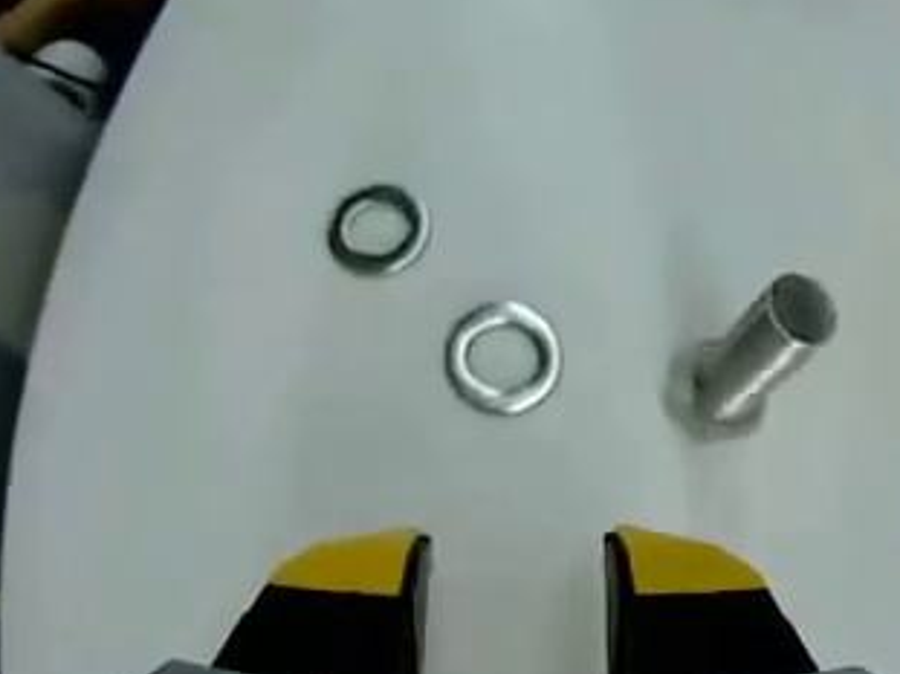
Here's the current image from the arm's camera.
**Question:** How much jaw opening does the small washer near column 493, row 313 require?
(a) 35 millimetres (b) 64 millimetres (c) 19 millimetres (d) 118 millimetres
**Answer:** a

